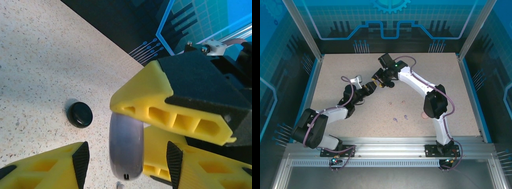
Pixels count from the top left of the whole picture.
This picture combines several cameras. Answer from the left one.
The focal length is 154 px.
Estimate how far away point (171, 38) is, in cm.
65.3
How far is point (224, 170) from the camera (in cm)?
6.4
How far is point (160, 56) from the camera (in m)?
0.744
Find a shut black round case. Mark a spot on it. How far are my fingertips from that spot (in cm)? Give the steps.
Where the fingertips would meet: at (128, 150), depth ~ 9.3 cm
Shut black round case: at (80, 114), depth ~ 26.9 cm
Ahead = object depth - fingertip depth = 26.9 - 9.3 = 17.6 cm
Right of the fingertips ~ -8.2 cm
Down from the fingertips ~ 0.2 cm
Total distance = sqrt(ahead**2 + right**2 + down**2) = sqrt(17.6**2 + (-8.2)**2 + 0.2**2) = 19.4 cm
